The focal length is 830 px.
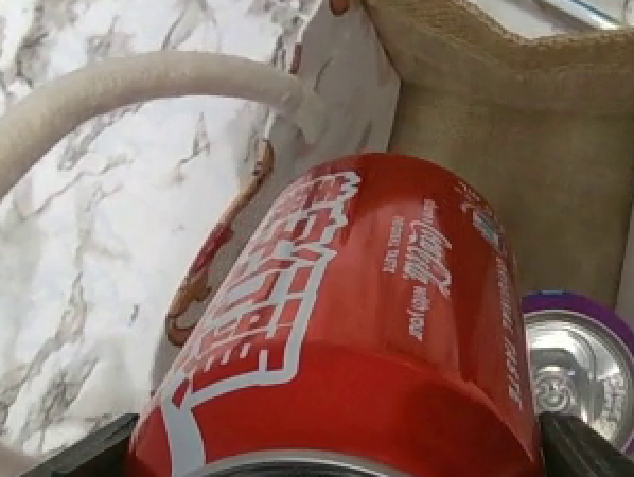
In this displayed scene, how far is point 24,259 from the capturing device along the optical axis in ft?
1.37

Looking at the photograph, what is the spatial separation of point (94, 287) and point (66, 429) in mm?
70

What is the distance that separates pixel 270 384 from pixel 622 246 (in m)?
0.28

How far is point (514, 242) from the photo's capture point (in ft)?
1.20

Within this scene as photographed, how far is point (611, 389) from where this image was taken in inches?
9.64

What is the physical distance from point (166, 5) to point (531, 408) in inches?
12.90

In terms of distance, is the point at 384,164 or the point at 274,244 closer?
the point at 274,244

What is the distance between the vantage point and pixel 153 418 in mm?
120

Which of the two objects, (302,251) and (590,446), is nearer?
(590,446)

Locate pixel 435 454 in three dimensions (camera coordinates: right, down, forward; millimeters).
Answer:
(16, 28, 106)

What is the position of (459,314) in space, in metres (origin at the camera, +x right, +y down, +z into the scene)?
(0.023, 0.012, 0.131)

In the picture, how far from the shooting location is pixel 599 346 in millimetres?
247

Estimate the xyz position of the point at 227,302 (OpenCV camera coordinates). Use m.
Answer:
(-0.014, 0.011, 0.138)

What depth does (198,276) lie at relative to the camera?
24.6 centimetres

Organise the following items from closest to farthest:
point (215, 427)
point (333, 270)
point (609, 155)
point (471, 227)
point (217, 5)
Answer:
point (215, 427) → point (333, 270) → point (471, 227) → point (609, 155) → point (217, 5)

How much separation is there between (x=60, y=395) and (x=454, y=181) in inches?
11.27

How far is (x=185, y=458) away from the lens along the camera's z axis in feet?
0.36

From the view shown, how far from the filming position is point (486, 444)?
111 mm

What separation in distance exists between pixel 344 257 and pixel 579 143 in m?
0.25

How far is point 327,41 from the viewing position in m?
0.25

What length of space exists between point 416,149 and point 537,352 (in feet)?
0.49

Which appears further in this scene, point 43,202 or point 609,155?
point 43,202

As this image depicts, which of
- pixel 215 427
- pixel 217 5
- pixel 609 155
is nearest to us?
pixel 215 427
